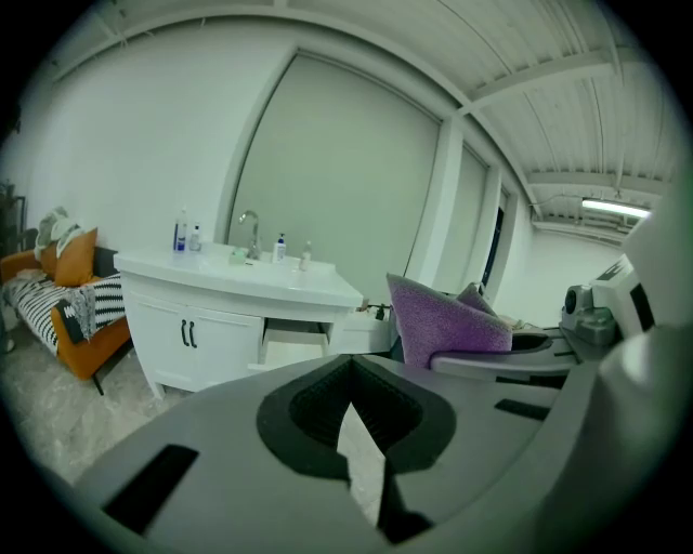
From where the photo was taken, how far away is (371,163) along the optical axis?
1147 millimetres

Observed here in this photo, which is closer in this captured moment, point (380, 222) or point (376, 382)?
point (376, 382)

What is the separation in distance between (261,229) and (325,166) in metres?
0.638

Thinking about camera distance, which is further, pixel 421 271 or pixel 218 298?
pixel 421 271

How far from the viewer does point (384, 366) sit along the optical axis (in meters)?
0.086

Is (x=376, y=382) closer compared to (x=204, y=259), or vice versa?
(x=376, y=382)

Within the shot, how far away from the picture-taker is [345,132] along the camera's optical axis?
3.304 feet

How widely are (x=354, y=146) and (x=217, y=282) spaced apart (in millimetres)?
1276

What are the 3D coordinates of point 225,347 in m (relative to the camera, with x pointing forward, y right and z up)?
(0.521, -0.480, -0.287)

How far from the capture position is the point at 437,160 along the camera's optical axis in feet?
4.240

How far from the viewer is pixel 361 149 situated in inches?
42.76

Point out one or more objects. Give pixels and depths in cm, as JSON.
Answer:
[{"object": "open drawer", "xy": [289, 342], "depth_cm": 63.8}]

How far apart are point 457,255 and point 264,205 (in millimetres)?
2047

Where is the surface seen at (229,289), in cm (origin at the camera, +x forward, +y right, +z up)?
(45.0, -37.7, -4.6)

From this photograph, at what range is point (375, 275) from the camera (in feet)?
4.703

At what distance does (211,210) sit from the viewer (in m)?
0.730

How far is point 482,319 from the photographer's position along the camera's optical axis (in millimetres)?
100

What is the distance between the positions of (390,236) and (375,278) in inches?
15.61
